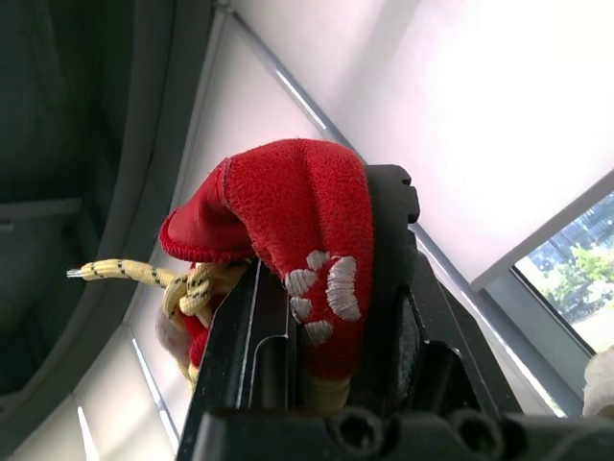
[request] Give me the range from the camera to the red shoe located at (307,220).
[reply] 66 mm
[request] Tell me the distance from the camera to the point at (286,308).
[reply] 64 mm
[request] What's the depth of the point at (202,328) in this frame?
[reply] 100 mm
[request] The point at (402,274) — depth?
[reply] 71 mm
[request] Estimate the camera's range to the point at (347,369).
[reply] 67 mm
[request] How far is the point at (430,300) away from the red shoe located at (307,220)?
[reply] 26 mm
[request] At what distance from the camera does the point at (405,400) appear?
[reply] 65 mm
